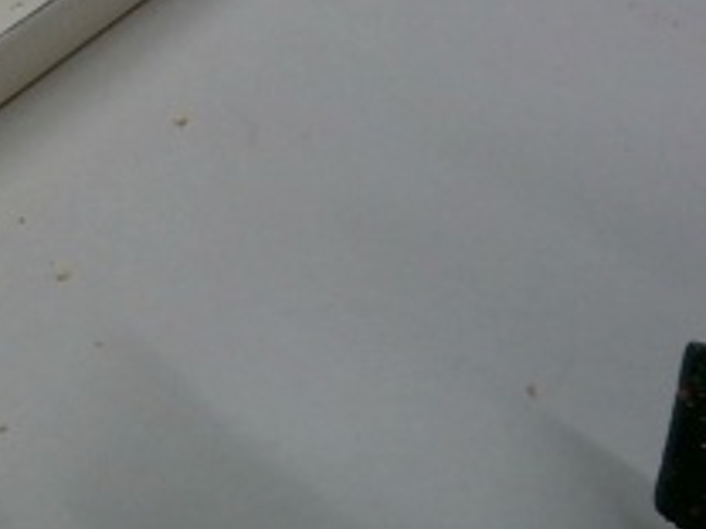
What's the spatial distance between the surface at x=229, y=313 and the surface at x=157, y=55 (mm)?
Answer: 76 millimetres
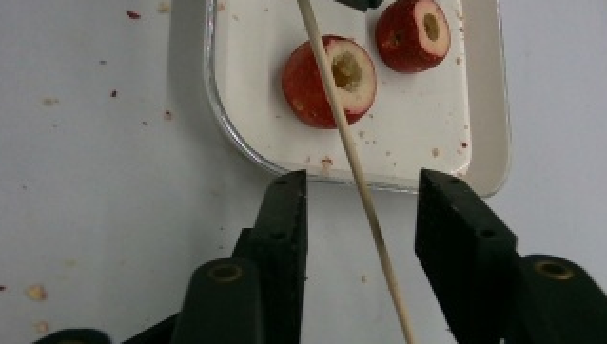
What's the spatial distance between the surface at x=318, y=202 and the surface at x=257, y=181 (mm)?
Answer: 25 millimetres
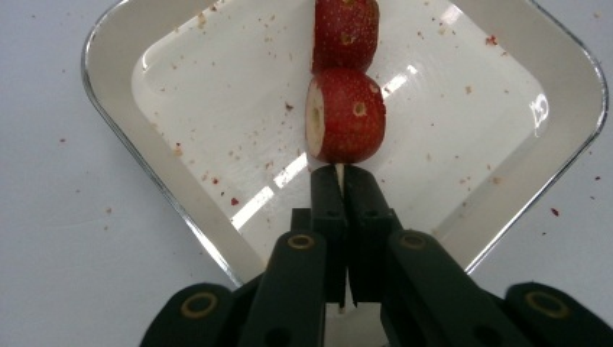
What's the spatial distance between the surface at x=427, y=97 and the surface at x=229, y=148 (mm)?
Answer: 82 millimetres
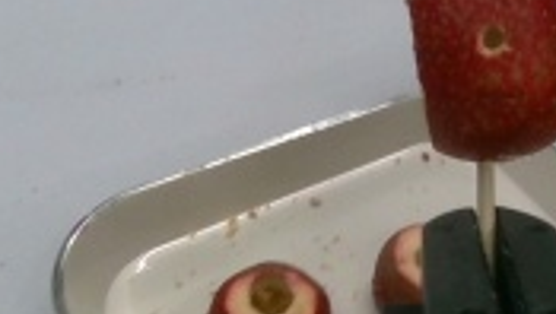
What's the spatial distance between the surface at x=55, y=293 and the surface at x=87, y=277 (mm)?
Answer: 13 millimetres
